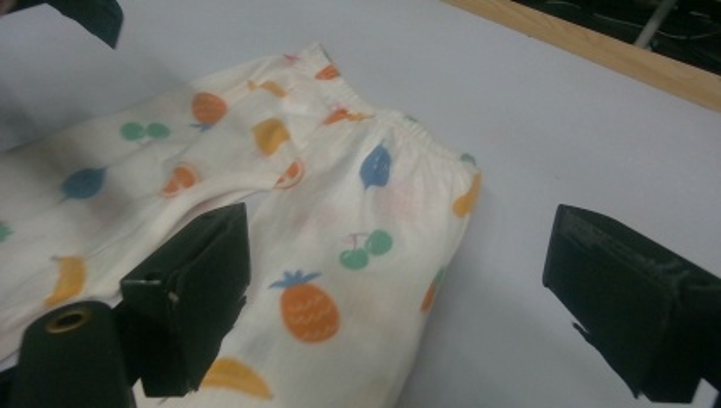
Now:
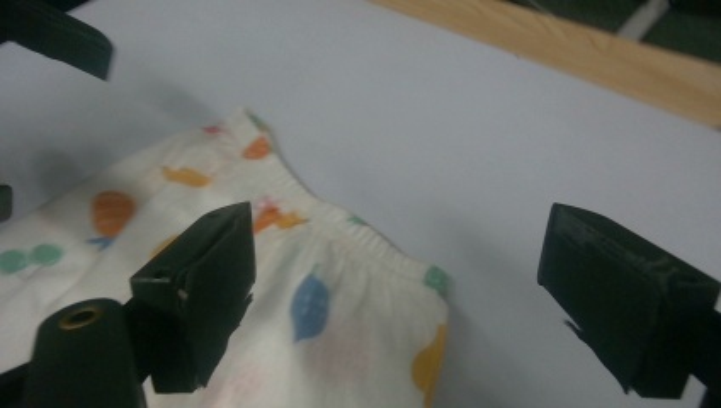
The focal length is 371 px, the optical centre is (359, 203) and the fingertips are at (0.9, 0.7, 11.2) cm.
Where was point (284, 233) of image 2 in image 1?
[355, 123]
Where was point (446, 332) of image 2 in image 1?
[477, 190]
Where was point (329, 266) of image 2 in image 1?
[391, 142]
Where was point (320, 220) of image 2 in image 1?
[383, 116]
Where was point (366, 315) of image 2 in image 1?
[416, 180]
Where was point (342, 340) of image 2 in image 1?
[398, 195]
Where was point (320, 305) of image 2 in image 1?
[384, 167]
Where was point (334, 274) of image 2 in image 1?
[395, 148]
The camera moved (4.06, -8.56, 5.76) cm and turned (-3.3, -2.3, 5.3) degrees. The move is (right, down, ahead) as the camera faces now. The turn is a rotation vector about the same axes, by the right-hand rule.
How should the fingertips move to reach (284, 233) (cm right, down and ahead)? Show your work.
Match in image 1: (355, 123)
Lens distortion: small
Corrected for the turn = (355, 123) rotated by (3.3, 2.3, -5.3) degrees = (361, 100)
Disparity in y = 100 - 233 = -133 px
Pixels from centre = 100 - 203 = -103 px
Depth = (focal length × move down - pixels from centre × move ahead) / disparity = (371 × (-8.56) - (-103) × 5.76) / (-133) = (-3175.76 - (-593.28)) / (-133) = -2582.48 / (-133) = 19.4 cm
Right of the camera = (x - centre x) × depth / focal length = (284 - 359) × 19.4 / 371 = -3.9 cm
Down from the camera = (y - centre y) × depth / focal length = (233 - 203) × 19.4 / 371 = 1.6 cm
From the fingertips = (right, down, depth) - fingertips = (-3.9, 1.6, 19.4) - (0.9, 0.7, 11.2) = (-4.8, 0.9, 8.2) cm
Would closing now pinch that exact spot? no
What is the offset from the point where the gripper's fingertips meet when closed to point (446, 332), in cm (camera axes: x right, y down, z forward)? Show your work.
Match in image 1: (477, 190)
Lens distortion: small
Corrected for the turn = (477, 190) rotated by (3.3, 2.3, -5.3) degrees = (491, 156)
Disparity in y = 156 - 332 = -176 px
Pixels from centre = 156 - 203 = -47 px
Depth = (focal length × move down - pixels from centre × move ahead) / disparity = (371 × (-8.56) - (-47) × 5.76) / (-176) = (-3175.76 - (-270.72)) / (-176) = -2905.04 / (-176) = 16.5 cm
Right of the camera = (x - centre x) × depth / focal length = (446 - 359) × 16.5 / 371 = 3.9 cm
Down from the camera = (y - centre y) × depth / focal length = (332 - 203) × 16.5 / 371 = 5.7 cm
From the fingertips = (right, down, depth) - fingertips = (3.9, 5.7, 16.5) - (0.9, 0.7, 11.2) = (3.0, 5.0, 5.3) cm
Would closing now pinch that exact spot? no
